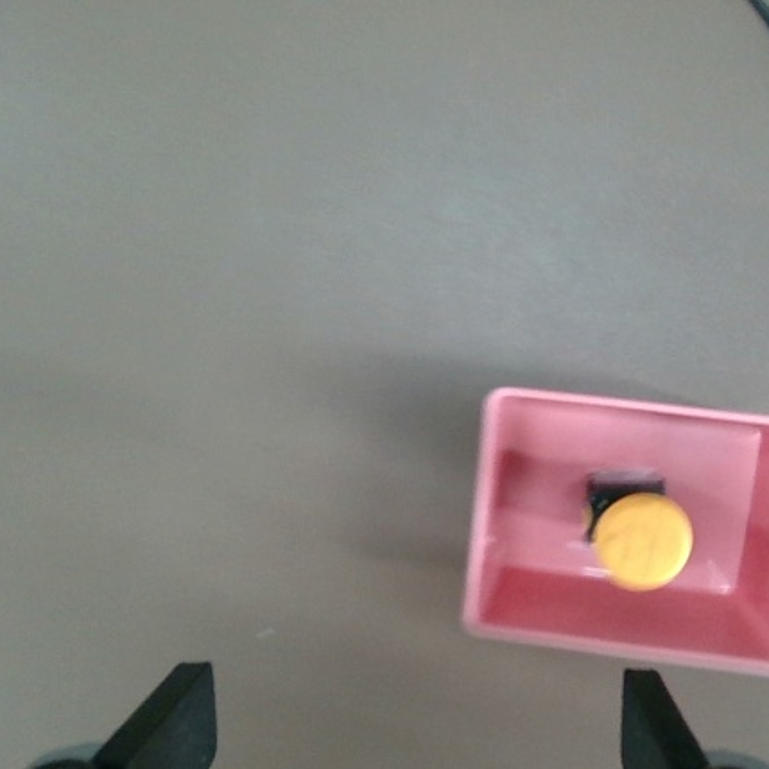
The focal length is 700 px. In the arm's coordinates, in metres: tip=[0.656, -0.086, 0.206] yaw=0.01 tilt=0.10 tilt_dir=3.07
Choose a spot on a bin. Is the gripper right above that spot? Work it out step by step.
Bin: at (511, 540)
Going straight down, the gripper lands at: (473, 537)
Offset right in the picture: about 0.014 m
Offset up in the picture: about -0.019 m
Picture right, in the arm's axes = (cos(yaw), sin(yaw)) = (cos(0.01), sin(0.01)) = (1.000, 0.010)
Picture up, in the arm's axes = (-sin(yaw), cos(yaw)) = (-0.010, 1.000)
Move = offset right * picture right + offset up * picture up = 0.014 * (1.000, 0.010) + (-0.019) * (-0.010, 1.000) = (0.014, -0.019) m
Goal = tip + move = (0.656, -0.086) + (0.014, -0.019) = (0.670, -0.105) m
Distance to move = sqrt(0.014^2 + (-0.019)^2) = 0.024 m
Lined up (within 0.02 m)? 0.024 >= 0.02, so no
